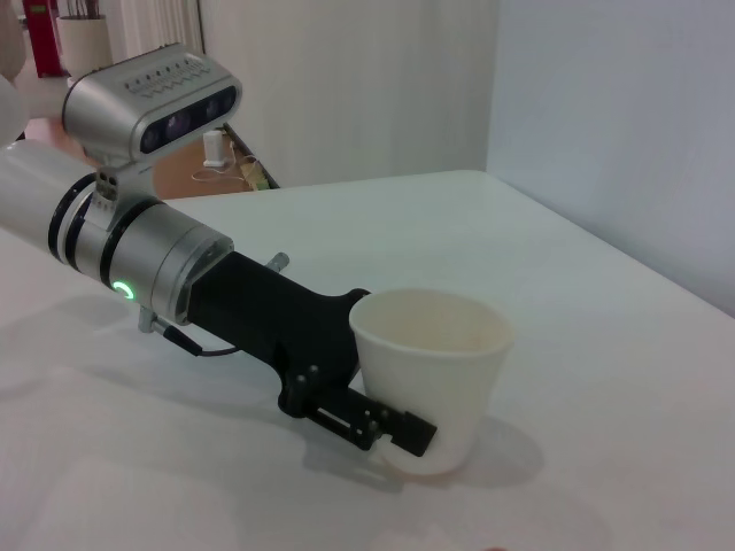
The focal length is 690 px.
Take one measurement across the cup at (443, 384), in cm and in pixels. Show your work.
Physical span ~ 9.0 cm
Edge pixels: (423, 289), (461, 463)
Apparent span = sqrt((461 - 423)**2 + (463 - 289)**2) = 178 px
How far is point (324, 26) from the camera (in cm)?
157.1
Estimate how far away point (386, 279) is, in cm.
54.8
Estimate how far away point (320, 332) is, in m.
0.34
